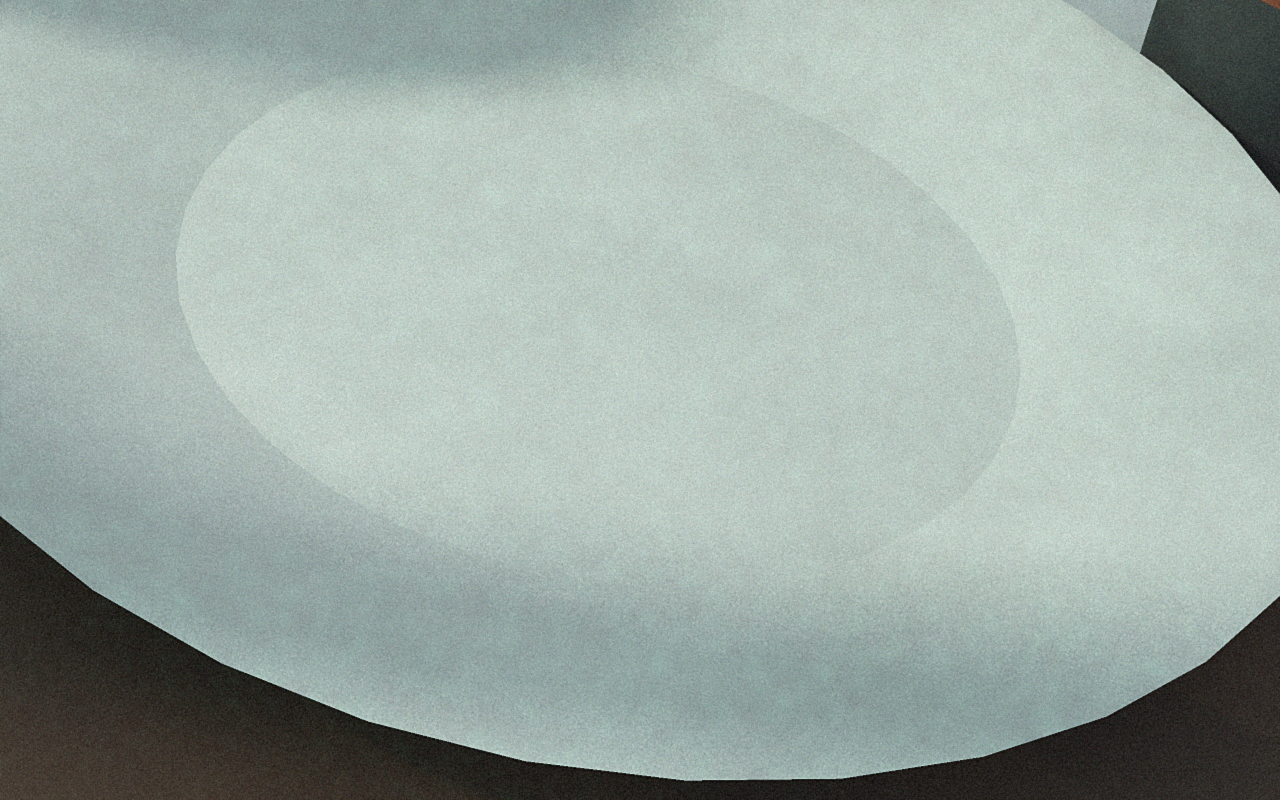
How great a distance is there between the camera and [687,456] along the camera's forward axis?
481 millimetres

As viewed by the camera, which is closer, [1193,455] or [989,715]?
[989,715]

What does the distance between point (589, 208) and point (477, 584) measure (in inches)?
4.08

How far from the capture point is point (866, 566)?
0.466m

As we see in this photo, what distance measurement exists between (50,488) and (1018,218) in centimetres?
19.4

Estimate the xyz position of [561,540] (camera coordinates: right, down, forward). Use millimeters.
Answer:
(-12, 22, 461)

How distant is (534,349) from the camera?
0.495m

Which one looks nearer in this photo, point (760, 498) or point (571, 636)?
point (571, 636)

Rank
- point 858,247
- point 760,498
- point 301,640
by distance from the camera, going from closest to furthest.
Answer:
point 301,640 → point 760,498 → point 858,247

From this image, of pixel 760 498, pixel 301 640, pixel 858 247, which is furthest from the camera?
pixel 858 247

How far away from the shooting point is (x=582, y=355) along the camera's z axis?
49.6cm

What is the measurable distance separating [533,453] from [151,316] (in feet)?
0.216

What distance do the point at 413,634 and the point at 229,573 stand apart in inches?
1.09

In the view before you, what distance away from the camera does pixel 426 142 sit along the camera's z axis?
53.5 cm

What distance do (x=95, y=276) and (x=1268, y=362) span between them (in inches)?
7.71

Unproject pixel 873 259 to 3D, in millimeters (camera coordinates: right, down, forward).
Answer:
(41, -25, 530)

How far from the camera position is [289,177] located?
1.707 feet

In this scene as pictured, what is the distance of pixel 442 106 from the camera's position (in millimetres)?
544

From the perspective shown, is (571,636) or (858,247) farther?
(858,247)

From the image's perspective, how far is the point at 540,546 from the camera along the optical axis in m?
0.459

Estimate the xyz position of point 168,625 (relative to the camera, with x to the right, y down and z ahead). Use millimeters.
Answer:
(-65, 31, 412)

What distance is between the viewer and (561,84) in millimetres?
556

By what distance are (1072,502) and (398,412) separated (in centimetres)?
10.9
